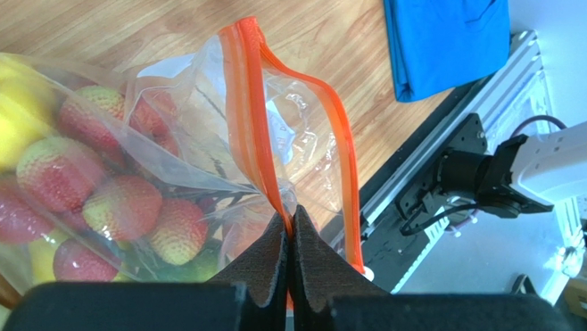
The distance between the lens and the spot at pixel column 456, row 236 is 595 mm.
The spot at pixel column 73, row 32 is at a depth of 279 mm.
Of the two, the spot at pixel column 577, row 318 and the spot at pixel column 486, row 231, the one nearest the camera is the spot at pixel column 486, row 231.
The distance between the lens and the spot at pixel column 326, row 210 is 442 mm.
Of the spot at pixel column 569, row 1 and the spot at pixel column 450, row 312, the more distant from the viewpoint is the spot at pixel column 569, row 1.
